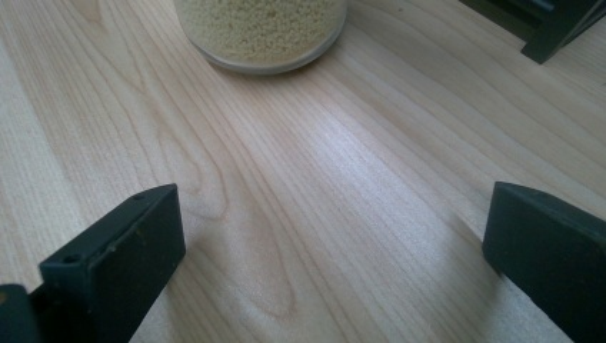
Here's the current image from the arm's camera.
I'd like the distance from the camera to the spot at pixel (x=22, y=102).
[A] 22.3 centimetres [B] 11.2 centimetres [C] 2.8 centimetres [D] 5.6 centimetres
B
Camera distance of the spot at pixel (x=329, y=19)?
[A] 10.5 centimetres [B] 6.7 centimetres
A
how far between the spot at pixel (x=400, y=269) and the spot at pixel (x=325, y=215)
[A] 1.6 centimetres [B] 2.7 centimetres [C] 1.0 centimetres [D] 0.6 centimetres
B
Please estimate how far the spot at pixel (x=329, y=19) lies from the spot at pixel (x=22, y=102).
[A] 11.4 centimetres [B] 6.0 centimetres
A
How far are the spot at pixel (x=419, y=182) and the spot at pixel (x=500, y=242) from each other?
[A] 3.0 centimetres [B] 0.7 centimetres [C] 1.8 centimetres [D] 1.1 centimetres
A
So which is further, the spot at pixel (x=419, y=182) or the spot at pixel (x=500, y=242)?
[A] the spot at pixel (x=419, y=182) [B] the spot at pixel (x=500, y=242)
A
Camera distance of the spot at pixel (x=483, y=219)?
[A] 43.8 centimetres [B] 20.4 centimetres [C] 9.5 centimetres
C
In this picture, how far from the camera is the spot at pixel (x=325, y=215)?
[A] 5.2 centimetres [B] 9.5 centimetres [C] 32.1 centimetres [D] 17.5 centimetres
B
